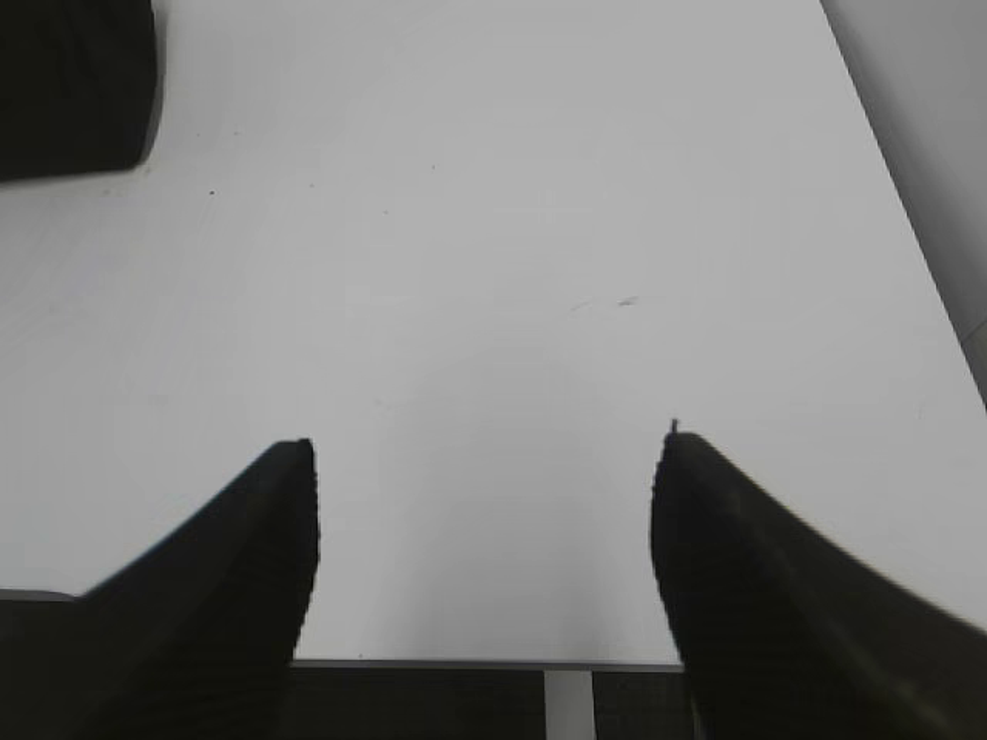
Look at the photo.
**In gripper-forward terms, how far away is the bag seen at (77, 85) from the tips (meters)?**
About 0.297 meters

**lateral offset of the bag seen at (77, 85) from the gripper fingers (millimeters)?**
195 millimeters to the left

